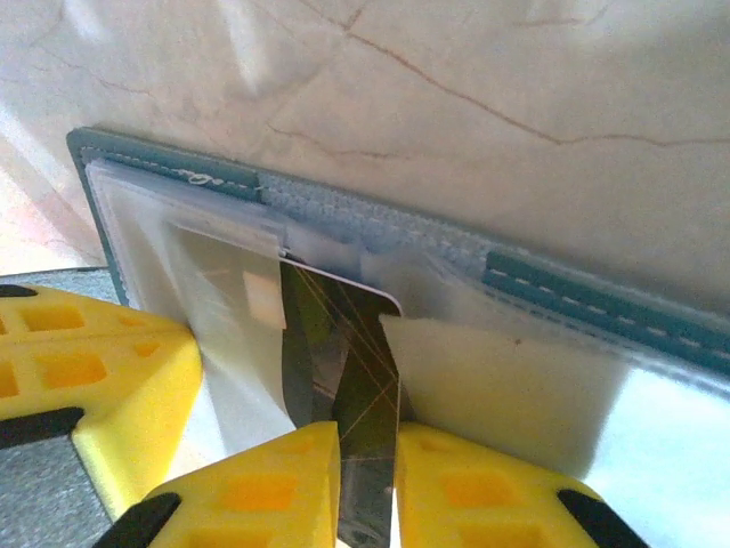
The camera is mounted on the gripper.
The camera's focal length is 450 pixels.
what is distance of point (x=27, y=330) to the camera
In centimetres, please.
approximately 8.7 centimetres
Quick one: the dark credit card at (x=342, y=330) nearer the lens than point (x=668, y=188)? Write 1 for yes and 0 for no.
0
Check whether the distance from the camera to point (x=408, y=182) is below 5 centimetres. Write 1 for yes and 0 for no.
0
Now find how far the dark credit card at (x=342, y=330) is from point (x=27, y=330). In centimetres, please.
approximately 6.3 centimetres
